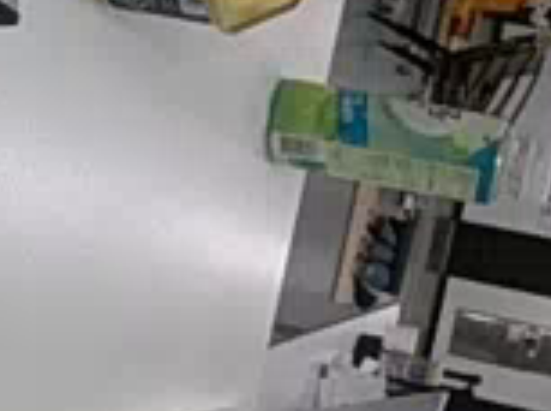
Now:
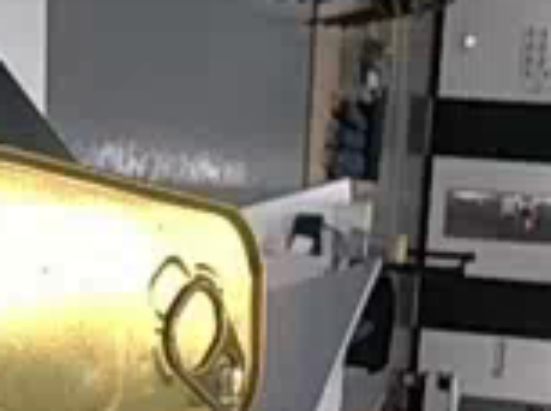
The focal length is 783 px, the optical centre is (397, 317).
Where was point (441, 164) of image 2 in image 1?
[454, 283]
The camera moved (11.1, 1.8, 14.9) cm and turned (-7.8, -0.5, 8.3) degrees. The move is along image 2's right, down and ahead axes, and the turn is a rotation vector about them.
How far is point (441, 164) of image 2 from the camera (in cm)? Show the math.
In image 1: (454, 283)
Lens distortion: small
With the camera's turn undone = (454, 283) rotated by (7.8, 0.5, -8.3) degrees = (448, 167)
Parallax in x = 448 − 441 = 7 px, too small to triangulate
Depth ≈ 1053.5 cm
